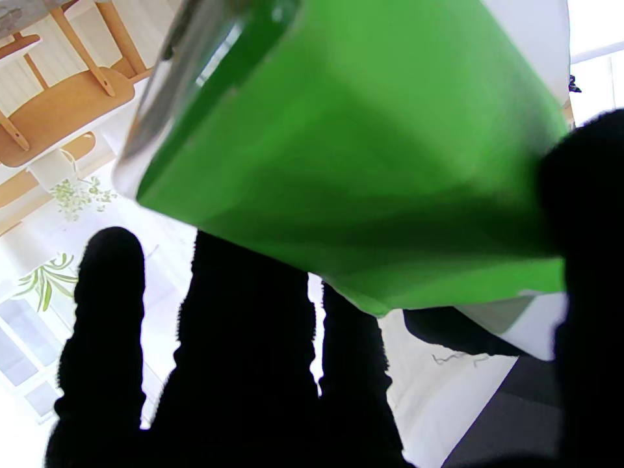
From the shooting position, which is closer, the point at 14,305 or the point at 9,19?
the point at 9,19

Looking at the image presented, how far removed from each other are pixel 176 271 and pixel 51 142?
0.21 metres

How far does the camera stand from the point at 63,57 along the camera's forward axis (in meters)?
0.39

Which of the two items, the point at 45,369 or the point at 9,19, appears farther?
the point at 45,369

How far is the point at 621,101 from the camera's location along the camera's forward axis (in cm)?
147.8

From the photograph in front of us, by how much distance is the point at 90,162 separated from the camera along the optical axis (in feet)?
1.33

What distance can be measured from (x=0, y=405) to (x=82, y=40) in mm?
452

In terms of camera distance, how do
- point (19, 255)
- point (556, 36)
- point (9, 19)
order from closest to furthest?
point (9, 19) < point (19, 255) < point (556, 36)

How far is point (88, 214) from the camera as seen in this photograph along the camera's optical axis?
407mm

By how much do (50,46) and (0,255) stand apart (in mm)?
252

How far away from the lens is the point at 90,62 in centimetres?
40.0

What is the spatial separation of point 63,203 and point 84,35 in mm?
203

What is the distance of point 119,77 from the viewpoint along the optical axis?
41.2 centimetres

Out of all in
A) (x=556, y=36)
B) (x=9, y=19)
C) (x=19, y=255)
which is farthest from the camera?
(x=556, y=36)

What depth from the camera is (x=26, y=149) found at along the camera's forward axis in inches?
14.95

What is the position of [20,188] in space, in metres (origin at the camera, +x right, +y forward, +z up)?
(-0.341, 0.380, 0.053)

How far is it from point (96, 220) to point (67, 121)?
12.1 cm

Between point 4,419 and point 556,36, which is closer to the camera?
point 4,419

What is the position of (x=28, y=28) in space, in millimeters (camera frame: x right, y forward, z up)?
(-326, 374, 237)

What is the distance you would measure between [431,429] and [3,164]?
88.6 cm

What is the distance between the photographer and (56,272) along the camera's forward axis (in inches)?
15.71

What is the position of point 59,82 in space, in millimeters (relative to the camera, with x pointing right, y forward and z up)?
(-299, 390, 180)

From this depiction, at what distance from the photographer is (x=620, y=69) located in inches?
54.78
